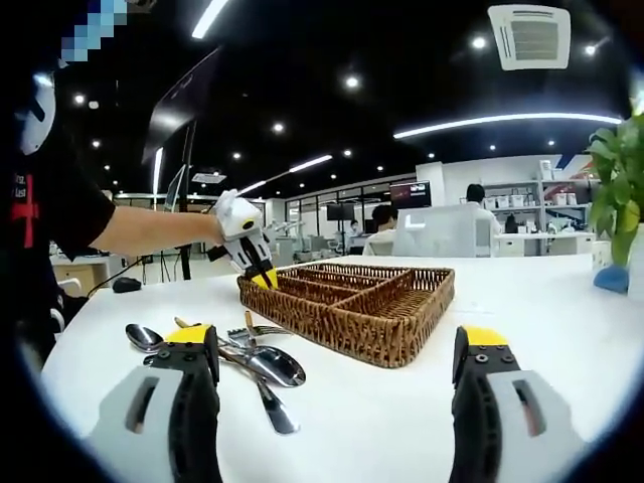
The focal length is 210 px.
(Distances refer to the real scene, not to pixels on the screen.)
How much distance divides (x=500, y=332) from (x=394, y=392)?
16.9 cm

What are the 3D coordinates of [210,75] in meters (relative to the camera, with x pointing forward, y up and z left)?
(0.529, 0.594, 0.455)

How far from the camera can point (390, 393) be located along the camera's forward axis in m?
0.140

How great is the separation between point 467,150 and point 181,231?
17.498 ft

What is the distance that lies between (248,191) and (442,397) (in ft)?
19.932

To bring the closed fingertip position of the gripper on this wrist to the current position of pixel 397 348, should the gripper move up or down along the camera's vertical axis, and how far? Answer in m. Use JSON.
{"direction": "down", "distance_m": 0.051}

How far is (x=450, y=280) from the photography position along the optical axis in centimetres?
30.3

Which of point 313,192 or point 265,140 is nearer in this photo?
point 265,140

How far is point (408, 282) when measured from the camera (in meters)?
0.396

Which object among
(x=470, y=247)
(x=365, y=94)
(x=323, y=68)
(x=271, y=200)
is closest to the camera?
(x=470, y=247)

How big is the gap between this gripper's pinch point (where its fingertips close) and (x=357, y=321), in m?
0.074

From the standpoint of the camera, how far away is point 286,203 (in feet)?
19.133

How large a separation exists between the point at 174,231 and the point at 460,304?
1.785ft

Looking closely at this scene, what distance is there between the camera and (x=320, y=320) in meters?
0.229

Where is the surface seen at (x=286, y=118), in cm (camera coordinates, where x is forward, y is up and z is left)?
(321.1, 200.0, 79.5)

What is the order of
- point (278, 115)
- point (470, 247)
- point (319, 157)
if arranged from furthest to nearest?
point (319, 157) → point (278, 115) → point (470, 247)

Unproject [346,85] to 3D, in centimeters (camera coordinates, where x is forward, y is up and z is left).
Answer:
(244.5, 209.5, -19.7)

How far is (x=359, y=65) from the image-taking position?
80.35 inches

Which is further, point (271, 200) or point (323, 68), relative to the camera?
point (271, 200)

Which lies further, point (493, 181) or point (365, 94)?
point (493, 181)

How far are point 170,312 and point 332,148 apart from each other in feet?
14.957

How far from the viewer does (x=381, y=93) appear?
257.2 cm

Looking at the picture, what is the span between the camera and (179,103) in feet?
1.905

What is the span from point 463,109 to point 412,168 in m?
2.719

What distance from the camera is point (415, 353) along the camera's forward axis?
0.590ft

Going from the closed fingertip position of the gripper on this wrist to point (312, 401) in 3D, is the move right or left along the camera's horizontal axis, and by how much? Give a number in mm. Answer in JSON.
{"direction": "left", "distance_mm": 28}

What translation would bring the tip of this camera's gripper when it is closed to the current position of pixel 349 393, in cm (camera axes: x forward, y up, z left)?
(1.9, -8.3, -0.4)
